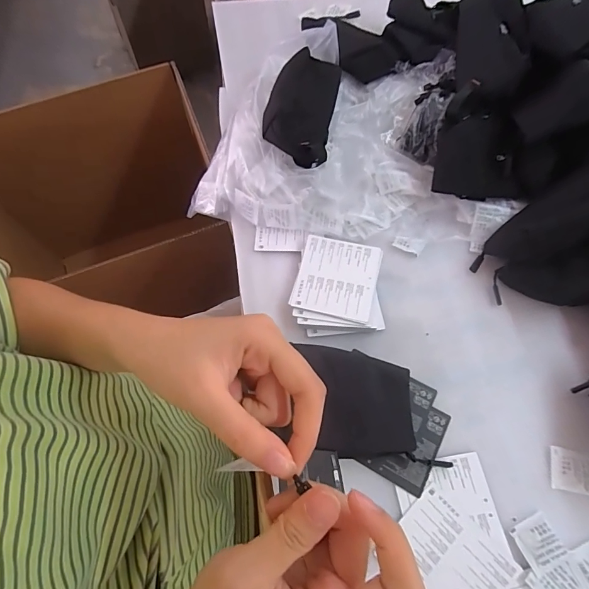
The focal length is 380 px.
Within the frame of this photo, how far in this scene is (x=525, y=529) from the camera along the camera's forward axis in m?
0.364

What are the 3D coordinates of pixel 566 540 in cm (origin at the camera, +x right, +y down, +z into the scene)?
(24.9, 22.7, 35.9)

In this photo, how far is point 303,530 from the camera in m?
0.165

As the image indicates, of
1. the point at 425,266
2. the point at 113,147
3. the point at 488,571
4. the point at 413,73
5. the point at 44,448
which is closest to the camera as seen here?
the point at 44,448

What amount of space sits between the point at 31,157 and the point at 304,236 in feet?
2.901

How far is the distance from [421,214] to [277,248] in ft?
0.633

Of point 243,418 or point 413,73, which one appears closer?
point 243,418

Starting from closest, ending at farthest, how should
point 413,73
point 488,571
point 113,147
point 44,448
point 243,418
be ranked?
point 243,418 < point 44,448 < point 488,571 < point 413,73 < point 113,147

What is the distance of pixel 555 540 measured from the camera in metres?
0.359

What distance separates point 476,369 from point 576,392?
0.098 m

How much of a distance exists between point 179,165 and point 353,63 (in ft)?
2.118

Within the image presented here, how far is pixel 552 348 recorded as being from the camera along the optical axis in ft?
1.429

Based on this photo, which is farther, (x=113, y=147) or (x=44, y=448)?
(x=113, y=147)

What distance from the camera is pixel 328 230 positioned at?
481 millimetres

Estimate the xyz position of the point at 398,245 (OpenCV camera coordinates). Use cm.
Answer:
(12.9, -6.1, 48.3)

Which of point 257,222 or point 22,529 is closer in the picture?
point 22,529

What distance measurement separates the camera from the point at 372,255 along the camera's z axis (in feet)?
1.516

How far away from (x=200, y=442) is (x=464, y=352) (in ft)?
0.999

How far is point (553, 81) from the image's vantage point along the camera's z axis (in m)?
0.457

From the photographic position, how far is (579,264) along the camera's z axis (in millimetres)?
407

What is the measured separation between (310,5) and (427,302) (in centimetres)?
58.4

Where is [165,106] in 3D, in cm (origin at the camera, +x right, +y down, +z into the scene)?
(-32.1, -46.7, 92.3)

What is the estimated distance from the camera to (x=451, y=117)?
0.482m
